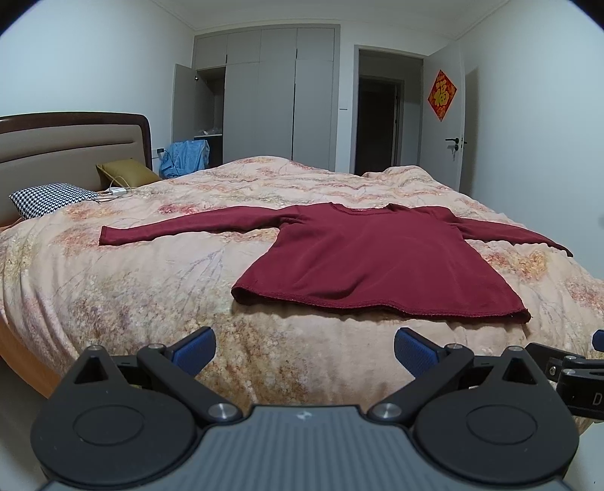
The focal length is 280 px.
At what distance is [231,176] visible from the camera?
1.474 metres

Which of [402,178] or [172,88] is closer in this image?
[402,178]

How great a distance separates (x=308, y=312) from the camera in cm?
30.3

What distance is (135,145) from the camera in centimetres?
179.8

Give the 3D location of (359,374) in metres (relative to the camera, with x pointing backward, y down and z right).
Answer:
(-0.251, 0.106, 0.050)

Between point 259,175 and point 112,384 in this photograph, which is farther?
point 259,175

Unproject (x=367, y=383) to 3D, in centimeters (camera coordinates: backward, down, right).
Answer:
(-24.6, 11.4, 5.8)

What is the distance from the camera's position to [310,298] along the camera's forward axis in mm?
312

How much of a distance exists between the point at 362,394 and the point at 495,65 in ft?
9.812

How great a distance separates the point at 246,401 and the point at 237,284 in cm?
13.1

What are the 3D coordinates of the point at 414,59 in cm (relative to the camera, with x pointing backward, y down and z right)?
(-254.9, -245.0, 130.2)

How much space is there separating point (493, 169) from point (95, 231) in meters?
2.825

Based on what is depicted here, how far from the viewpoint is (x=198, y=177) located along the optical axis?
53.31 inches

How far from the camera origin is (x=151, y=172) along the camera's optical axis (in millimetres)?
1732

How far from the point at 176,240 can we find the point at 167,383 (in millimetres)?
445

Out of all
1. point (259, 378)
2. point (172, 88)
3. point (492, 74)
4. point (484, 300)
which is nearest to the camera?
point (259, 378)

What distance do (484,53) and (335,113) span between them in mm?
1830

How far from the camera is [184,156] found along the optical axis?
256.9 centimetres

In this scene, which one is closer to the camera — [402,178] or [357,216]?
[357,216]

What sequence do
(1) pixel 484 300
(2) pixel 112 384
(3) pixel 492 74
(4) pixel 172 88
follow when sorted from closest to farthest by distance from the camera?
(2) pixel 112 384 → (1) pixel 484 300 → (3) pixel 492 74 → (4) pixel 172 88

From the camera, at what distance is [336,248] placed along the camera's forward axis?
0.460 metres

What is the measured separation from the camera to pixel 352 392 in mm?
245

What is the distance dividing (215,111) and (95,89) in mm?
2232
